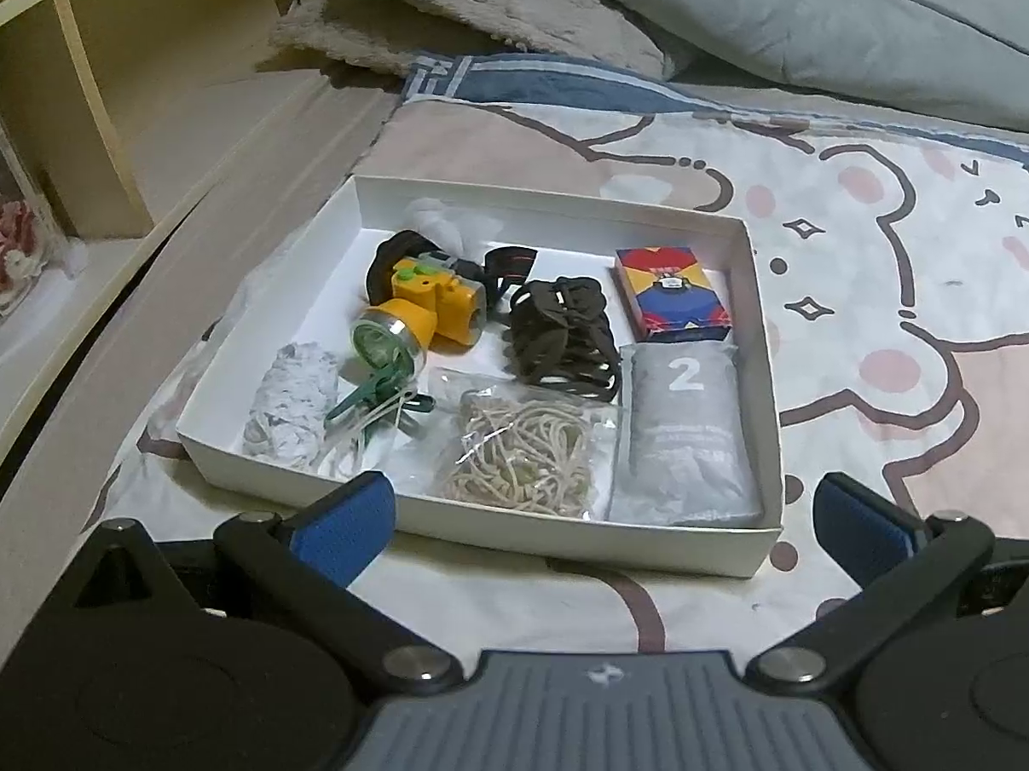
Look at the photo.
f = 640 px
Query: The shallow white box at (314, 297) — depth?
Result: About 43.8 cm.
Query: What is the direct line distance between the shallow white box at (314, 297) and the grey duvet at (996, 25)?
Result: About 91.3 cm.
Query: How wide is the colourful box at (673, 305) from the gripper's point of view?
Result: About 6.5 cm.
